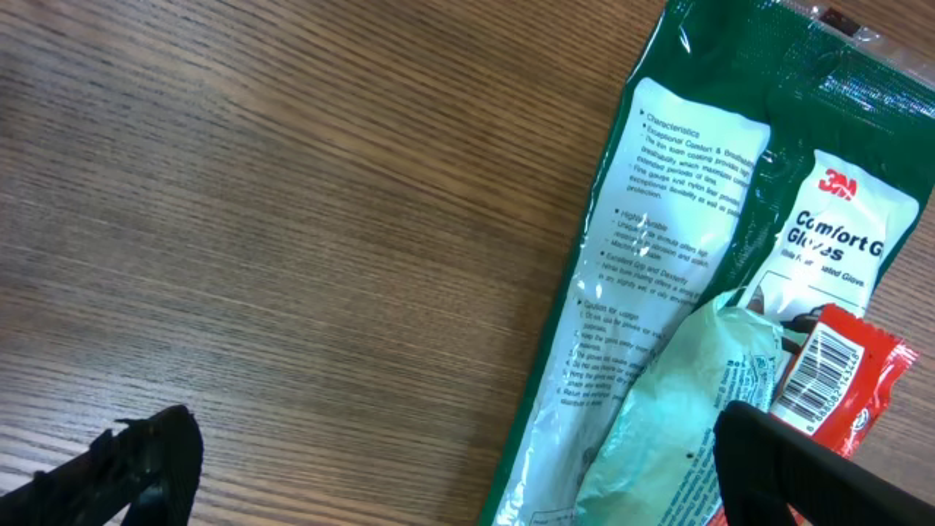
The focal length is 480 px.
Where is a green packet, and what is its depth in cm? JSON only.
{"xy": [761, 190], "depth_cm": 16.7}
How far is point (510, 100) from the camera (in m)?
0.161
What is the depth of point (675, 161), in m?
0.162
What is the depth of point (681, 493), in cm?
15.3
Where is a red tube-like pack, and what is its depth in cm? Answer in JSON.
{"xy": [849, 366], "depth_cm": 14.4}
